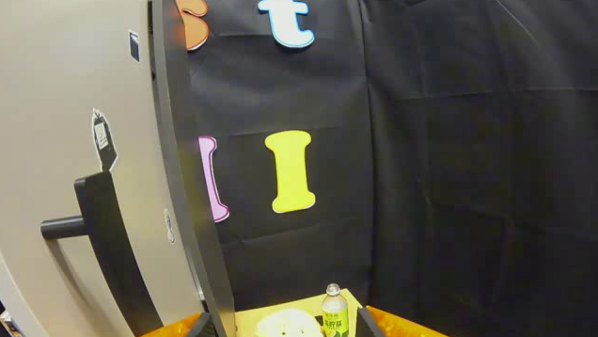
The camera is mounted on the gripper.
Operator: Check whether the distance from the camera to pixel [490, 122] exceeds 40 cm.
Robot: yes
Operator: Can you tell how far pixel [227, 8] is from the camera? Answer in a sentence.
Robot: Pixel [227, 8] sits 91.8 cm from the camera.
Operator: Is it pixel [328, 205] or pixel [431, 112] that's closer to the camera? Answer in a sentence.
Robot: Of the two, pixel [328, 205] and pixel [431, 112], the one nearest the camera is pixel [431, 112].
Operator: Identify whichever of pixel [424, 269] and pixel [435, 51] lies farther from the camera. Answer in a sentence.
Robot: Between pixel [435, 51] and pixel [424, 269], the one that lies farther from the camera is pixel [424, 269].
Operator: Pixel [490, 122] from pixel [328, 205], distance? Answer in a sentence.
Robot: The distance of pixel [490, 122] from pixel [328, 205] is about 64.0 cm.
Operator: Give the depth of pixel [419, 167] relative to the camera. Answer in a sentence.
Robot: The photo places pixel [419, 167] at a depth of 95.0 cm.
